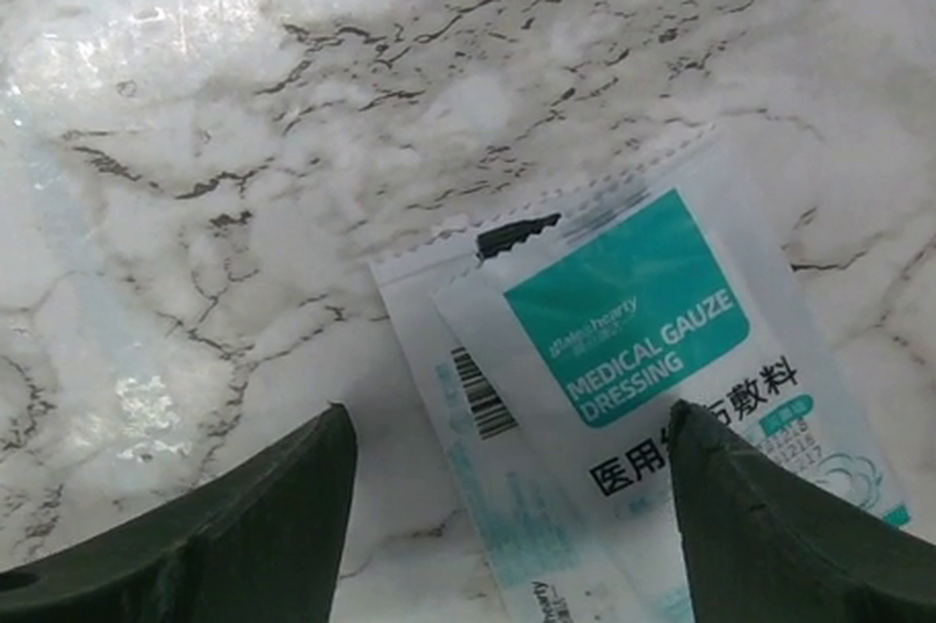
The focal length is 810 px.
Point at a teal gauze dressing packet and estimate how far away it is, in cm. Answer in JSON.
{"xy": [657, 299], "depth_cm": 14.7}
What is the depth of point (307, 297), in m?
0.144
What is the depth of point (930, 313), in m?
0.160
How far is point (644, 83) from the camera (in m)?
0.138
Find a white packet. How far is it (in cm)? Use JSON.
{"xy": [570, 603], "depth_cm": 17.2}
